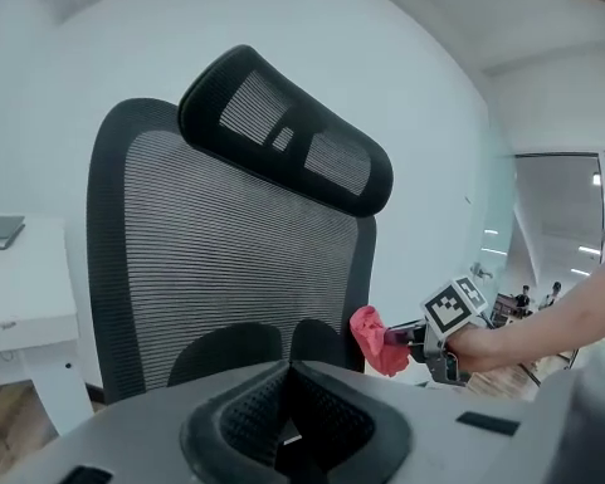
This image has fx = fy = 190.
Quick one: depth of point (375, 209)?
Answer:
Roughly 14.1 inches.
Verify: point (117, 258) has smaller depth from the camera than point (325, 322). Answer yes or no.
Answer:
Yes.
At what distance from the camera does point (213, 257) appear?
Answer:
Roughly 8.5 inches.
